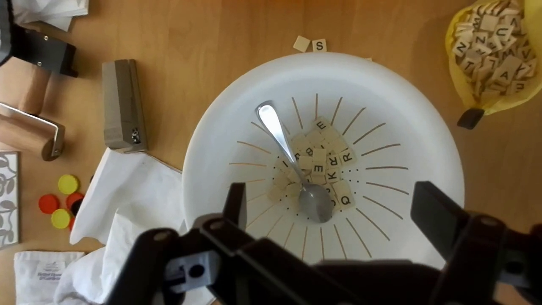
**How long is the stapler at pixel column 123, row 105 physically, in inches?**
Estimated 5.3 inches.

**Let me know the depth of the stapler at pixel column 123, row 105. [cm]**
I'd estimate 44.5 centimetres.

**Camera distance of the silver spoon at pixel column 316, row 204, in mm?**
About 412 millimetres.

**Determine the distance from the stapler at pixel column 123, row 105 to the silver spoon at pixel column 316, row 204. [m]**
approx 0.307 metres

